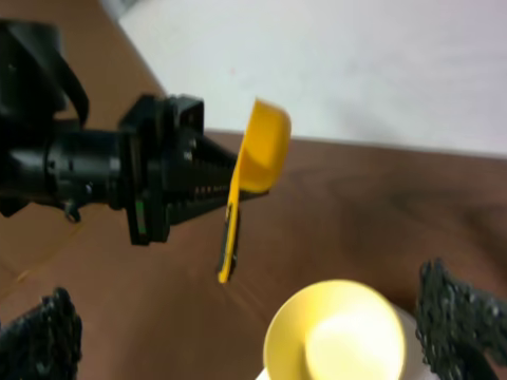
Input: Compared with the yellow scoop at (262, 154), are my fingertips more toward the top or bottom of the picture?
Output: Bottom.
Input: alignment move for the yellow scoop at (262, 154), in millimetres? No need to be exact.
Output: Right 17 mm, then up 2 mm.
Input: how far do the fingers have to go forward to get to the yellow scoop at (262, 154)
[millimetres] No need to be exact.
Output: 130 mm.
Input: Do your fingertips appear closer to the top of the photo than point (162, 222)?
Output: No.
